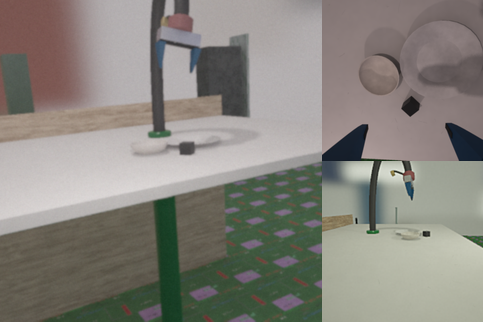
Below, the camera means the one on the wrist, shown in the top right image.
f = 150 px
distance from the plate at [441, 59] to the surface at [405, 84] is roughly one hundred fourteen millimetres
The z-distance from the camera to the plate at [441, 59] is three hundred sixty-two millimetres.
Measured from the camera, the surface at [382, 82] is four hundred fourteen millimetres away.
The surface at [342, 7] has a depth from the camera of three hundred sixty-two millimetres.
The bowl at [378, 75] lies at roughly four hundred eight millimetres from the camera.
